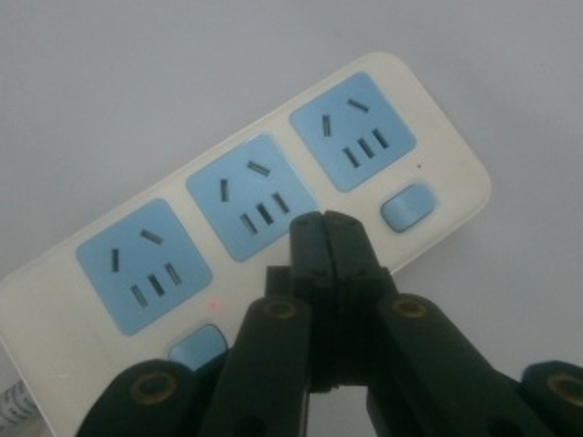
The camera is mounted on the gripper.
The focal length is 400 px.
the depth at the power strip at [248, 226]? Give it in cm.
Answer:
13.3 cm.
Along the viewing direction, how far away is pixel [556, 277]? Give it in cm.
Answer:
16.6 cm.
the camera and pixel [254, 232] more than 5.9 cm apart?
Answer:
Yes.
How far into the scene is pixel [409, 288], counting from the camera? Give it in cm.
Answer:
16.2 cm.
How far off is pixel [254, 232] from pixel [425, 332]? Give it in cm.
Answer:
7.7 cm.
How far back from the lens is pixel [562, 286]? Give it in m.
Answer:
0.165 m.
